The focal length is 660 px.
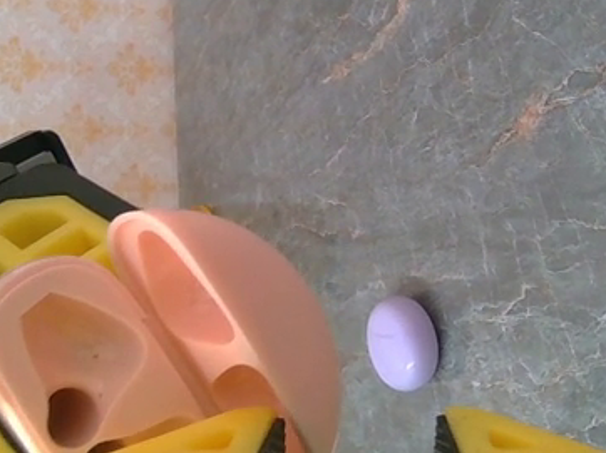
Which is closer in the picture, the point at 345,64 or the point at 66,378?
the point at 66,378

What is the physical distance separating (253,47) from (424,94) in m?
0.23

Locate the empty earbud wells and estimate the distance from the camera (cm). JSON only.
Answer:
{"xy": [66, 373], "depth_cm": 9.4}

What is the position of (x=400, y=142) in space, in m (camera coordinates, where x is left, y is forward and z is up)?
(-0.054, 0.353, 0.046)

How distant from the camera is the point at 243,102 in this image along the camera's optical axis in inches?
21.90

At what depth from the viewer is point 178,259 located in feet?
0.32

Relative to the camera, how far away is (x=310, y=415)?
0.09m

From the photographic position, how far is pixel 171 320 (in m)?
0.10

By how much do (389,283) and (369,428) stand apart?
9.9cm

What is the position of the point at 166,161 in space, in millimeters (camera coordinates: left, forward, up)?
(168, 826, 82)

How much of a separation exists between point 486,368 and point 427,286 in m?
0.06

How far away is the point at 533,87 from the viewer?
263mm

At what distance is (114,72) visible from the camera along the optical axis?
2.582 ft

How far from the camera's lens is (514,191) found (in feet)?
0.91

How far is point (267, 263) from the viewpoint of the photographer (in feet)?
0.32

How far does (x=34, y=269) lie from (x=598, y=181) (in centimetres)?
20.8

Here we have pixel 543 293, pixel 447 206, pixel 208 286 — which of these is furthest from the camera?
pixel 447 206

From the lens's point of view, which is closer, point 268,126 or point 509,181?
point 509,181
